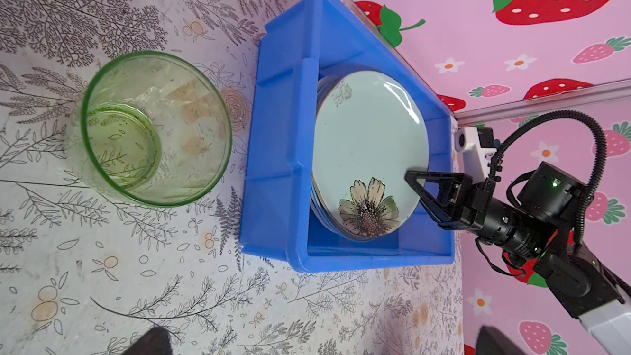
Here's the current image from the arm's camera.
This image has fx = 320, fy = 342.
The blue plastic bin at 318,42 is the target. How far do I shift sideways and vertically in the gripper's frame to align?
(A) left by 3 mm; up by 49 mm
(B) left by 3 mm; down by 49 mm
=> A
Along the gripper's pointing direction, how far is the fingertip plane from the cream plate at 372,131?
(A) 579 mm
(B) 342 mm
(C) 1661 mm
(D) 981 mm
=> B
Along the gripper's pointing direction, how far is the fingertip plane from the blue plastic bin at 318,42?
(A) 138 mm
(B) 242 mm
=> B
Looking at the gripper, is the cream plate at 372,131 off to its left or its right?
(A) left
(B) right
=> B
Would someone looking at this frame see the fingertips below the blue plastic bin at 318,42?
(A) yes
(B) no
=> A
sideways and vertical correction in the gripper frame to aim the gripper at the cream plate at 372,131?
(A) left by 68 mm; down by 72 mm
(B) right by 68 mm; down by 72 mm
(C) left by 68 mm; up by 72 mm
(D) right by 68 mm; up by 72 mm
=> B
